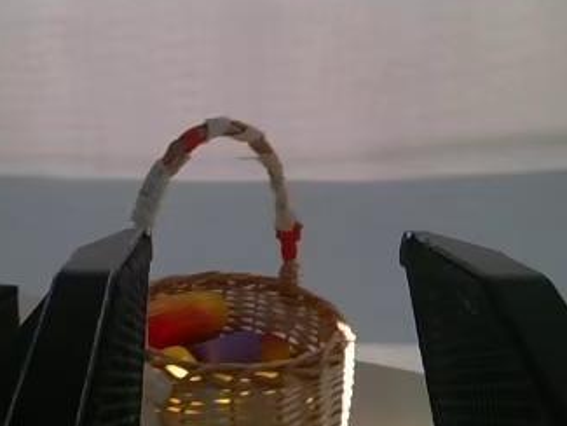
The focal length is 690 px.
Next: pixel [302, 393] or pixel [39, 339], which is closer to the camera? Tell me briefly.

Closer: pixel [39, 339]

how far apart pixel [267, 288] and pixel [302, 393]
Measure in metres. Round it. Answer in a sentence.

They're about 0.16 m apart.

Tell me which of pixel [248, 339] and pixel [473, 34] sits nearer to the lens. Answer in a sentence.

Pixel [248, 339] sits closer.

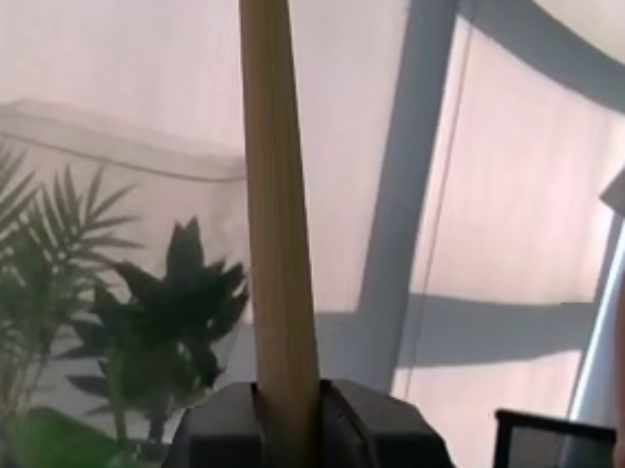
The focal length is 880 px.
how far apart pixel [80, 365] and pixel [47, 449]
Measure in metres. Round it. Answer in a sentence.

They're about 0.06 m apart.

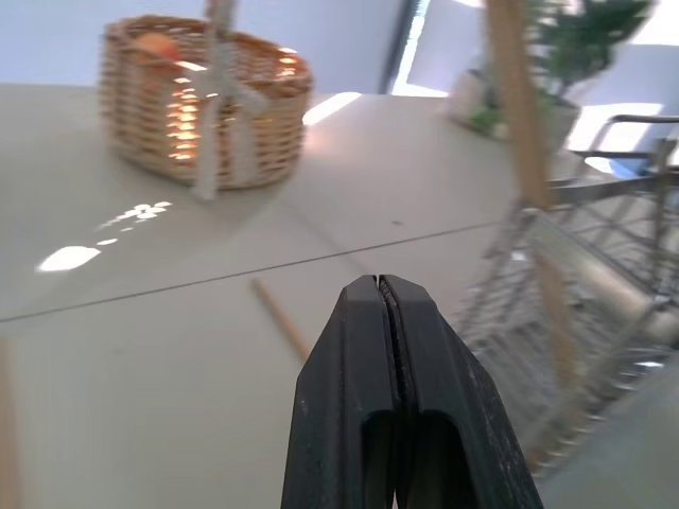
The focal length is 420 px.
how far apart pixel [244, 299] and pixel [172, 134]
Measure in metres. Round it. Answer in a sentence.

They're about 0.17 m apart.

